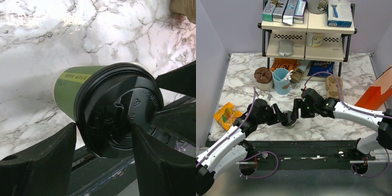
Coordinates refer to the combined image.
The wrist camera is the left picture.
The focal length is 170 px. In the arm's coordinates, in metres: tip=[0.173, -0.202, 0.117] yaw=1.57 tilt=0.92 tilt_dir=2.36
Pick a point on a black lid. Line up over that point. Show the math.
Black lid: at (114, 107)
Spot straight below the gripper: (103, 126)
Error right in the picture ≈ 0.001 m
Error up in the picture ≈ 0.020 m
Picture right, in the arm's axes = (cos(yaw), sin(yaw)) = (cos(1.57), sin(1.57)) = (0.001, 1.000)
Picture up, in the arm's axes = (-sin(yaw), cos(yaw)) = (-1.000, 0.001)
Move = error right · picture right + error up · picture up = 0.001 · (0.001, 1.000) + 0.020 · (-1.000, 0.001) = (-0.020, 0.001) m
Target = tip + move = (0.173, -0.202) + (-0.020, 0.001) = (0.153, -0.201) m
Distance to move = √((-0.020)² + 0.001²) = 0.02002 m
Lined up before moving (within 0.02 m)? 0.02002 ≥ 0.02, so no
